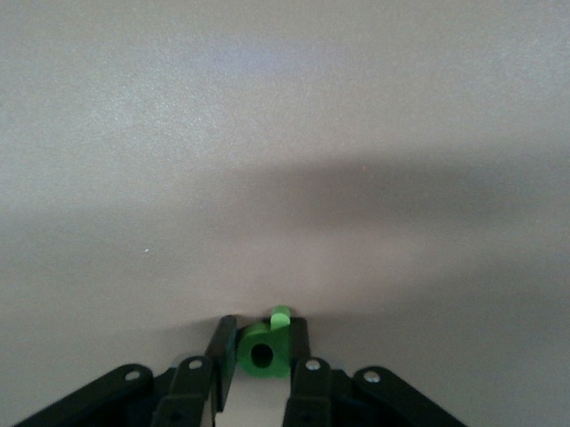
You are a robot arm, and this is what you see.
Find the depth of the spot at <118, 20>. 0.137 metres
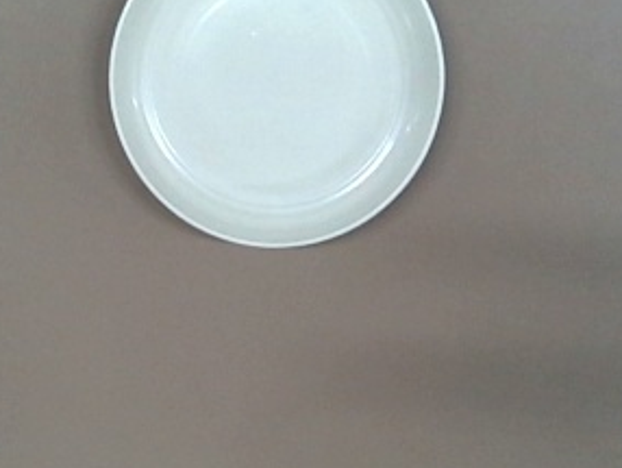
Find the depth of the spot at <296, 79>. 0.518 metres
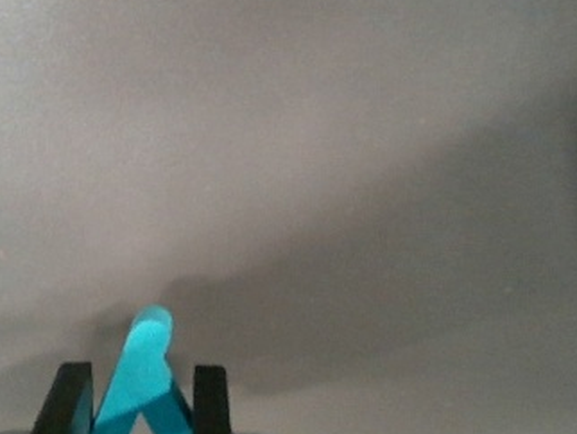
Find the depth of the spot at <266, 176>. 0.166 metres
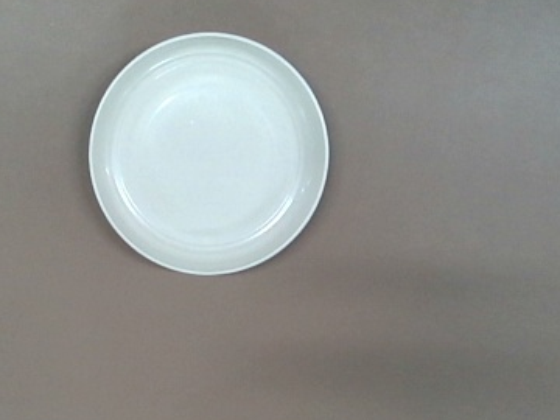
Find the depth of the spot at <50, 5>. 0.488 metres
